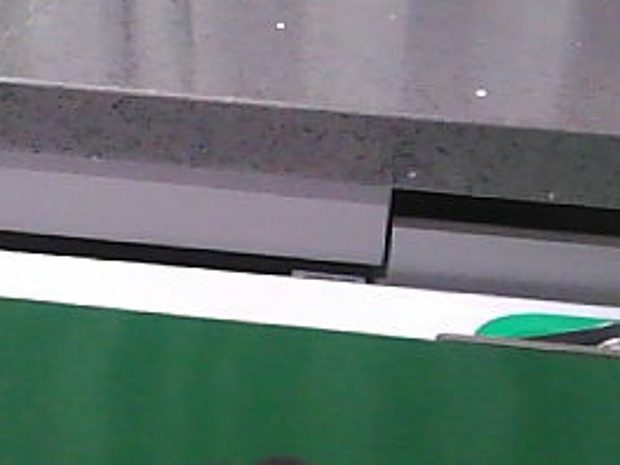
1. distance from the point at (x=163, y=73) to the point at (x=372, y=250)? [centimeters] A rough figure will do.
about 14cm
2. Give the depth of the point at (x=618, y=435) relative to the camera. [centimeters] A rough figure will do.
about 36cm
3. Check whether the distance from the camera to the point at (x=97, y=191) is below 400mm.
no
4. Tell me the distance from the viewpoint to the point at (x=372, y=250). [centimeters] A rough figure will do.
about 60cm
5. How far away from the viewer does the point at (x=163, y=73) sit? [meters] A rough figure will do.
about 0.59m
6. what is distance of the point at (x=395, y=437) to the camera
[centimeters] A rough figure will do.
about 35cm
